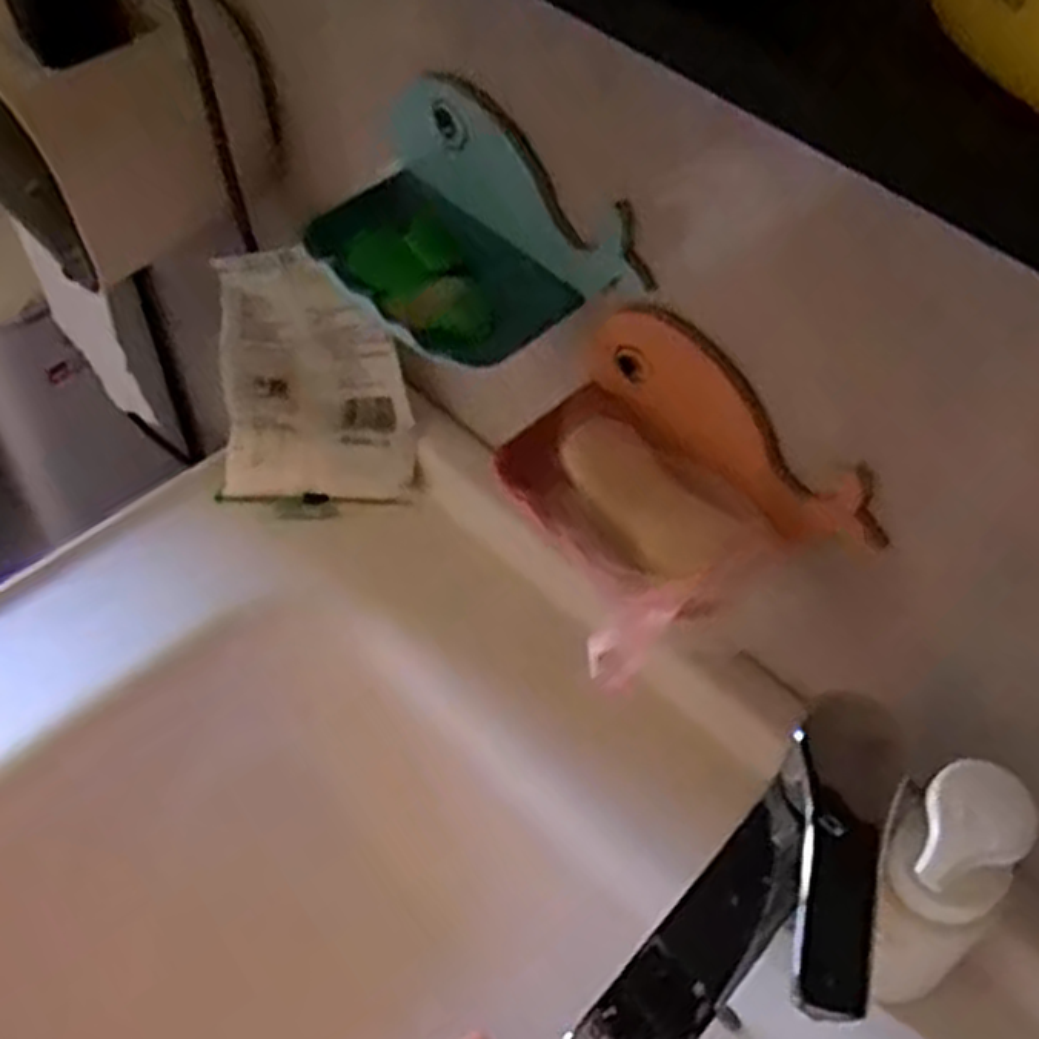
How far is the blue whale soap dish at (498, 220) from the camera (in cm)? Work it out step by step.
Opposite edges: (398, 98), (652, 291)
Physical size ≈ 14.0 cm
Apparent size = √((652 - 398)² + (291 - 98)²) = 319 px
Focal length ≈ 1100 px
Distance = focal length · physical size / apparent size = 1100 · 14.0 / 319 = 48.3 cm
